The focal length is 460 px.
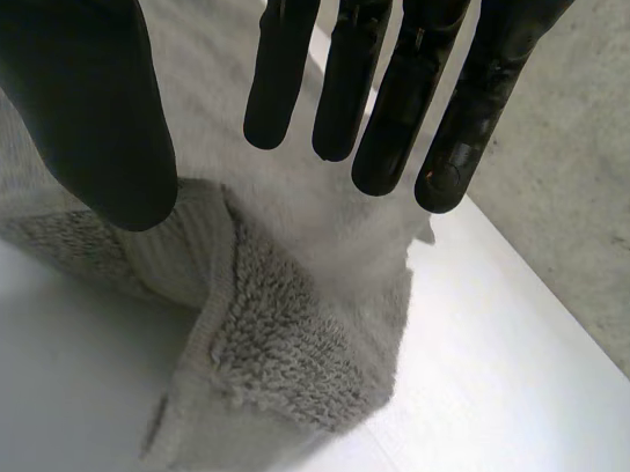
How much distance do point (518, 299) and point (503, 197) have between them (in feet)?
0.652

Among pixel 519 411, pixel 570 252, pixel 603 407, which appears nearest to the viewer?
pixel 519 411

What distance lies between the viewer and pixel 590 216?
61.9 cm

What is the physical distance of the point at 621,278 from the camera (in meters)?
0.614

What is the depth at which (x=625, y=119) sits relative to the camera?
582mm

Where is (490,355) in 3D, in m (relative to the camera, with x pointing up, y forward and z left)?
(-0.096, 0.375, -0.140)

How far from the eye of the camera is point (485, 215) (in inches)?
26.68

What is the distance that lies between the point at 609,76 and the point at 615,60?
20mm

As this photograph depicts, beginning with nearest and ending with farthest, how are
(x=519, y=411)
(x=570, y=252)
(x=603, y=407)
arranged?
(x=519, y=411)
(x=603, y=407)
(x=570, y=252)

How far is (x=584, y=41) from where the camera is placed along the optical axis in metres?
0.586

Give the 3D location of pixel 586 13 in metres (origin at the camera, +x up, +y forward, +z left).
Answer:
(0.283, 0.580, -0.344)

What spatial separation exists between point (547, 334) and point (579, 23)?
39.6 centimetres

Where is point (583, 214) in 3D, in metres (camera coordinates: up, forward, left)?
(0.029, 0.622, -0.357)

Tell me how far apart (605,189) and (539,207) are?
0.080 metres

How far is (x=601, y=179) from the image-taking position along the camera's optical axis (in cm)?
60.5

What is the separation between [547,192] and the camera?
2.091 feet

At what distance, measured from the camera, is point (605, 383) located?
21.31 inches

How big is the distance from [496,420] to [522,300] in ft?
0.784

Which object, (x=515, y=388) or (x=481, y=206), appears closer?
(x=515, y=388)

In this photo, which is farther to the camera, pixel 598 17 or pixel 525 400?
pixel 598 17

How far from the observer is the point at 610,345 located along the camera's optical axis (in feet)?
2.079

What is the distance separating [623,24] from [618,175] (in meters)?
0.185
